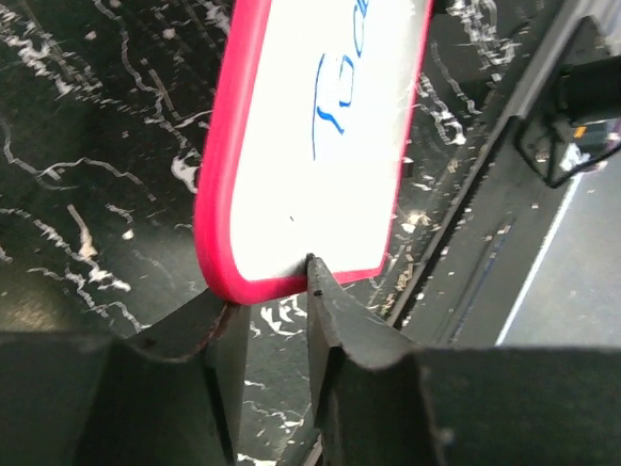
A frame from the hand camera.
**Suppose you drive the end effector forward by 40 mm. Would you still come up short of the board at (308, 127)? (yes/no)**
no

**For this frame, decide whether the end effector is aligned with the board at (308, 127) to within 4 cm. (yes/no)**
no

